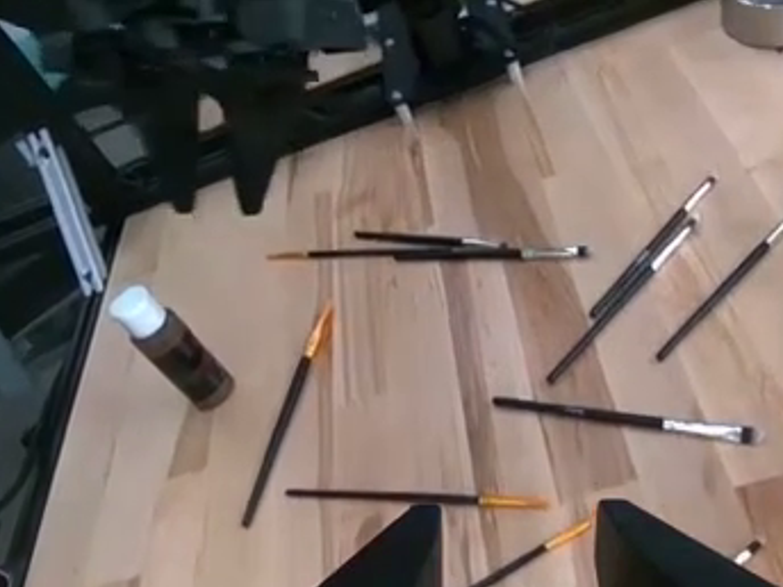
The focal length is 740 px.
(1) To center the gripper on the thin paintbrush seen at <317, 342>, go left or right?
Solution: left
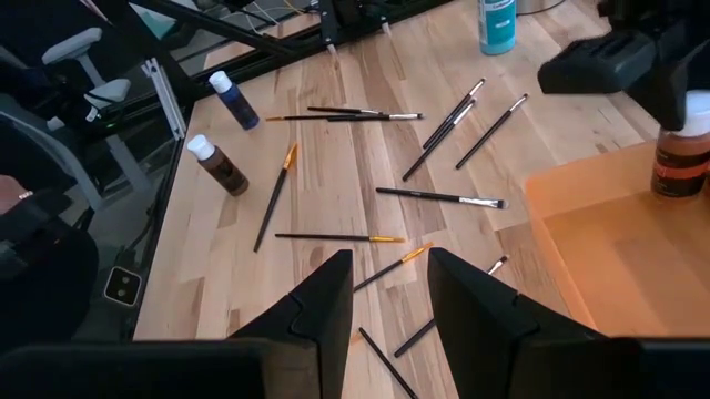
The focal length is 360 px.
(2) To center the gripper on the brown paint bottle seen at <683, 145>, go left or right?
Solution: right
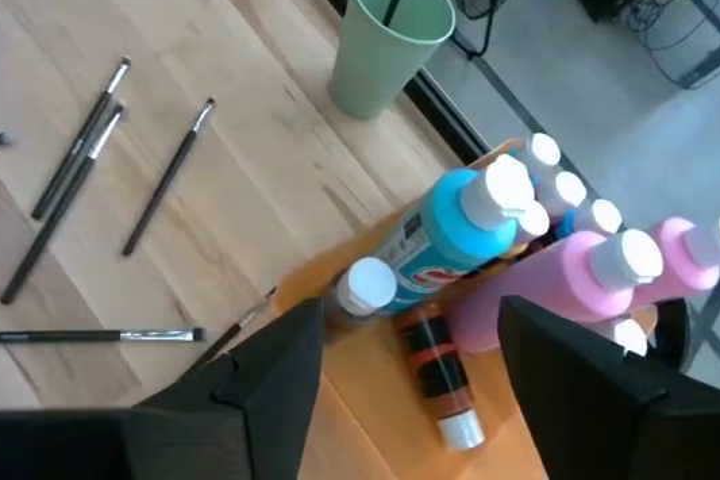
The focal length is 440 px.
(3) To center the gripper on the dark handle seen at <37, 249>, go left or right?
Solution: left
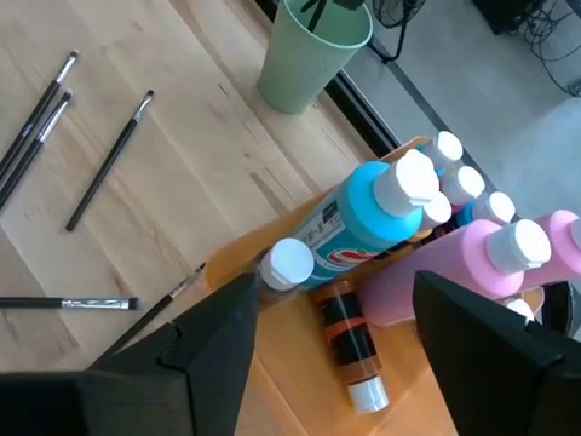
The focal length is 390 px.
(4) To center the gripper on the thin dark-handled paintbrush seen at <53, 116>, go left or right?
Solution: left
